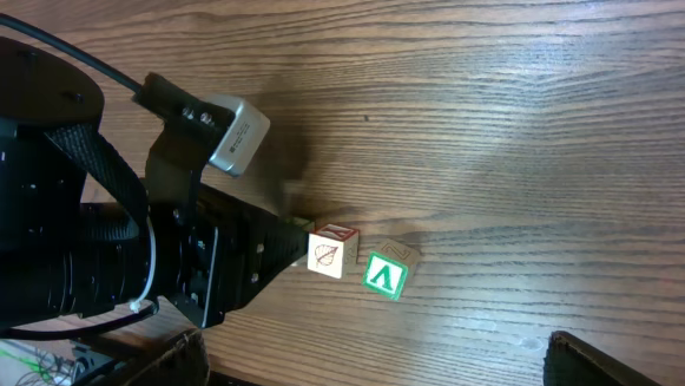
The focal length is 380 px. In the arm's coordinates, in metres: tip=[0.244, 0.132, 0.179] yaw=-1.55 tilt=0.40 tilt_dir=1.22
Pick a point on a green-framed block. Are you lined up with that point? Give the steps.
Green-framed block: pixel (386, 273)
Going straight down, the gripper lands at: (476, 190)
Error right in the picture ≈ -0.055 m
Error up in the picture ≈ -0.058 m
Picture right, in the arm's axes = (cos(yaw), sin(yaw)) = (cos(-1.55), sin(-1.55)) = (0.021, -1.000)
Picture up, in the arm's axes = (-sin(yaw), cos(yaw)) = (1.000, 0.021)
Move = error right · picture right + error up · picture up = -0.055 · (0.021, -1.000) + (-0.058) · (1.000, 0.021) = (-0.059, 0.054) m
Target = tip + move = (0.244, 0.132) + (-0.059, 0.054) = (0.185, 0.186) m
Distance to move = √((-0.059)² + 0.054²) = 0.080 m
Lined up (within 0.02 m)? 0.080 ≥ 0.02, so no
